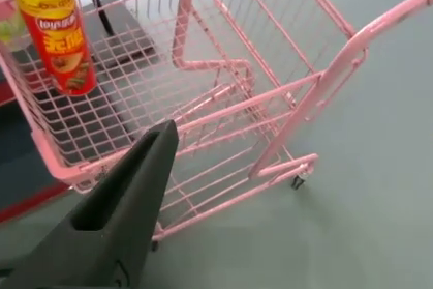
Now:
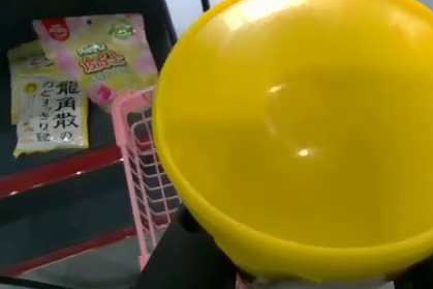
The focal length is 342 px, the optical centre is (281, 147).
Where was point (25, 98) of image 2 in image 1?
out of view
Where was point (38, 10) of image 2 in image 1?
out of view
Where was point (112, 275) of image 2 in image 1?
[35, 240]
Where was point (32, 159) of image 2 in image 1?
out of view
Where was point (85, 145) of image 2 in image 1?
out of view
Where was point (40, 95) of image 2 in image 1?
out of view
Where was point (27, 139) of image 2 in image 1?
out of view
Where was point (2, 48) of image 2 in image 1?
out of view
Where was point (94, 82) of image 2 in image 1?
out of view
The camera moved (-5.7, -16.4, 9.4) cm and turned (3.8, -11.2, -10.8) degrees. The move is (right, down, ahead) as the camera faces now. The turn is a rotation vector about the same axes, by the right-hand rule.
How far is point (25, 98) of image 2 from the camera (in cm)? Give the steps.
Match in image 1: out of view, so can't triangulate
Depth by eye ≈ 66.3 cm
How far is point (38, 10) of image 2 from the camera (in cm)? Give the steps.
Match in image 1: out of view, so can't triangulate
Depth by eye ≈ 54.4 cm
